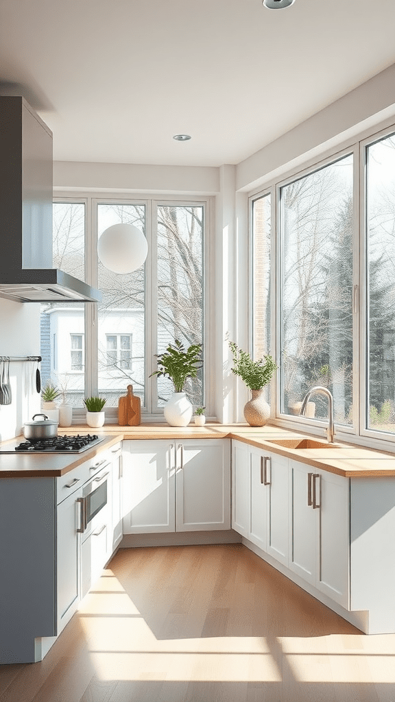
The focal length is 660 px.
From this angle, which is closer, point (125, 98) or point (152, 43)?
point (152, 43)

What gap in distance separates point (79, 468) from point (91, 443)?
48 centimetres

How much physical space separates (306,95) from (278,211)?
1212 mm

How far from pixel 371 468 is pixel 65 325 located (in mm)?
3017

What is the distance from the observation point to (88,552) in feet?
11.6

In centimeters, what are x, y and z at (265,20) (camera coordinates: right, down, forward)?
(30, -146, 290)

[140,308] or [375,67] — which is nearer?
[375,67]

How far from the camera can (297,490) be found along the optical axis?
12.0ft

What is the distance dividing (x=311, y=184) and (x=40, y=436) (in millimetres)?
2441

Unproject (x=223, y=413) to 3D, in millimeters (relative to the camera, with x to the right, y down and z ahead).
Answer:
(209, 491, 5203)

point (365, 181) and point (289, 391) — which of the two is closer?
point (365, 181)

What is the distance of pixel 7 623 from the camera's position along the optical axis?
9.55ft

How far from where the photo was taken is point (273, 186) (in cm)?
494

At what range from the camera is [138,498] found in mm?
4605

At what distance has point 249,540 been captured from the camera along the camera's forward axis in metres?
4.57

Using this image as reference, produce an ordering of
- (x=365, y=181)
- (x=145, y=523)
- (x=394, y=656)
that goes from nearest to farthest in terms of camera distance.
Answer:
(x=394, y=656) < (x=365, y=181) < (x=145, y=523)

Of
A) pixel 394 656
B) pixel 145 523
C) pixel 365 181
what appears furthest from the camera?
pixel 145 523

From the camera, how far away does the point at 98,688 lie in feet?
8.70

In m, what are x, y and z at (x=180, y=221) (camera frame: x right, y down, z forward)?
(-0.15, -1.07, 5.47)

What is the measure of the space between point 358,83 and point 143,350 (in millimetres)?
2667

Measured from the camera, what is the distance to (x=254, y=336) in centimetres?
524

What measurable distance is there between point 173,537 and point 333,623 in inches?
68.3

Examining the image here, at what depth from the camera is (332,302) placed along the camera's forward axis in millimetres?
4195
